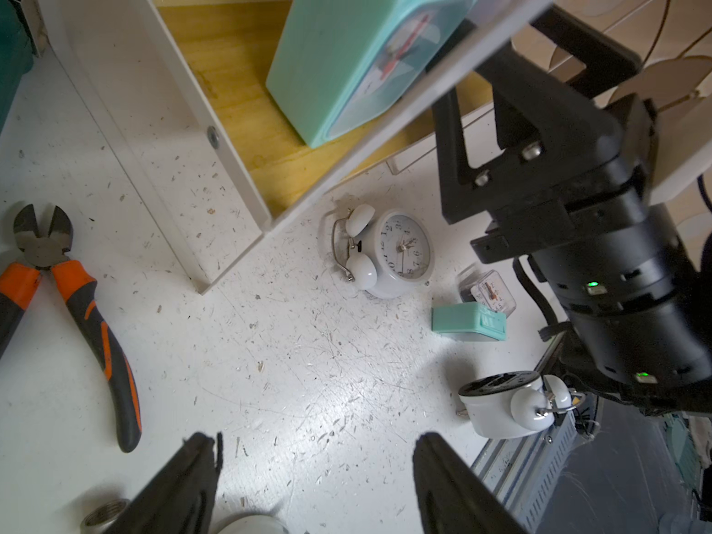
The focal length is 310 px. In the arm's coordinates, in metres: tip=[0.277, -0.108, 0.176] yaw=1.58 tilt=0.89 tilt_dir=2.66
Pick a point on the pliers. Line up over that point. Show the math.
Pliers: at (11, 291)
Where the gripper would land: (208, 402)
Offset right in the picture ≈ -0.119 m
Offset up in the picture ≈ 0.064 m
Picture right, in the arm's axes = (cos(yaw), sin(yaw)) = (cos(1.58), sin(1.58)) = (-0.009, 1.000)
Picture up, in the arm's axes = (-sin(yaw), cos(yaw)) = (-1.000, -0.009)
Move = offset right × picture right + offset up × picture up = -0.119 × (-0.009, 1.000) + 0.064 × (-1.000, -0.009) = (-0.063, -0.120) m
New position = tip + move = (0.277, -0.108) + (-0.063, -0.120) = (0.214, -0.228) m
Length of the move = √((-0.063)² + (-0.120)²) = 0.136 m
Lined up before moving (within 0.02 m)? 0.136 ≥ 0.02, so no
